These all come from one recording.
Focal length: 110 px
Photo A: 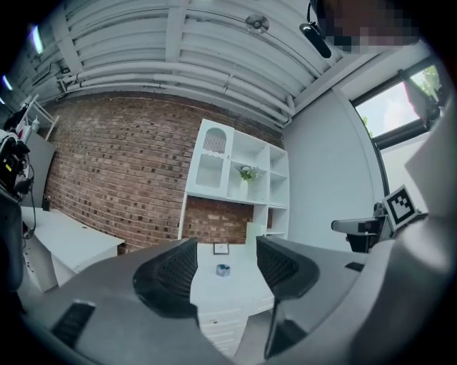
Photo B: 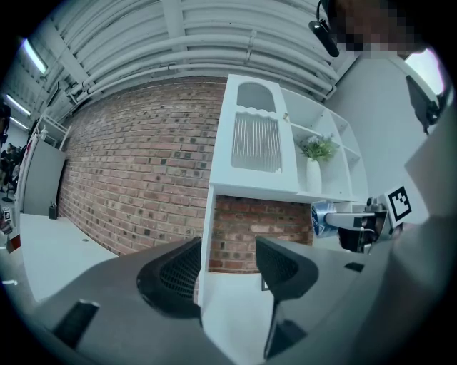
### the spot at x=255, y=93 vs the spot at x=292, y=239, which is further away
Between the spot at x=255, y=93 and the spot at x=292, y=239, the greater distance from the camera belongs to the spot at x=292, y=239.

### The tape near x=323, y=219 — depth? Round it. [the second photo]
The depth of the tape near x=323, y=219 is 19 cm.

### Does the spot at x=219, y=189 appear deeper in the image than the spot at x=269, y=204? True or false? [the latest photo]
False

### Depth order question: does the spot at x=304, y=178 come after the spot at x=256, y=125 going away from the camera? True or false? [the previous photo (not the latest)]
False

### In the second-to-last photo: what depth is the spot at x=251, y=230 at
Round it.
In camera coordinates, the spot at x=251, y=230 has a depth of 99 cm.

